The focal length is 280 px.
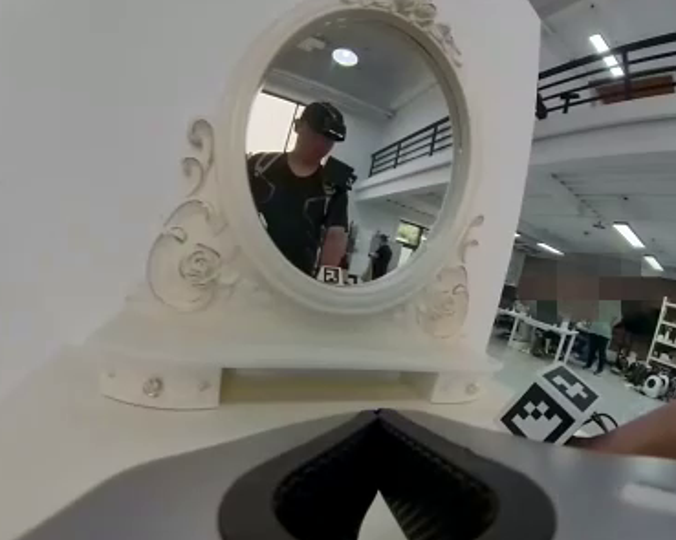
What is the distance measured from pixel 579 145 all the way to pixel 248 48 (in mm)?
2957

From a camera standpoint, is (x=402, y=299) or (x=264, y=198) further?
(x=402, y=299)

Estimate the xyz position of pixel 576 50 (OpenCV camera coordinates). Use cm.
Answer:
(276.9, -274.7, 210.1)

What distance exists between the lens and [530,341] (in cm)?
443.2

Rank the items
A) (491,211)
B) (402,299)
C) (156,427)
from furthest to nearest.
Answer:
(491,211) → (402,299) → (156,427)

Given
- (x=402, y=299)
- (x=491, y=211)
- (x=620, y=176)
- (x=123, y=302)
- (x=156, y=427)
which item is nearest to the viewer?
(x=156, y=427)

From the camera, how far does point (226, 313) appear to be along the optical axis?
45.7 centimetres

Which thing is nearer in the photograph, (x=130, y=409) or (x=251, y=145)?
(x=130, y=409)

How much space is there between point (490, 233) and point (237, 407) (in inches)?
26.43

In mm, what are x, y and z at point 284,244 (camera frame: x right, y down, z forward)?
(-93, -45, 483)

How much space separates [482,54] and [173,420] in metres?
0.972

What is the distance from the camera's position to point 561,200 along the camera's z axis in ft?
10.098

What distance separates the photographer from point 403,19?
1.492ft

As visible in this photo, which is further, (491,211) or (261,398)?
(491,211)

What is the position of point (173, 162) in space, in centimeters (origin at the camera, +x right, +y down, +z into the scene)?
(-26.4, -17.0, 40.2)

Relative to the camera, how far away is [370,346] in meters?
0.526

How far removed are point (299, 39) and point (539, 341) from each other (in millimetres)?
5781

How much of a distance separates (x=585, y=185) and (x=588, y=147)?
1.122 m

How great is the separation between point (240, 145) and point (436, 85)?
472 mm

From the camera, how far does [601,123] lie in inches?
64.15

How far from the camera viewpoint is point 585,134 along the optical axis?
6.024 ft

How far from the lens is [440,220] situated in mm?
591

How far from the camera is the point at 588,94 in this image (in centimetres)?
195.3
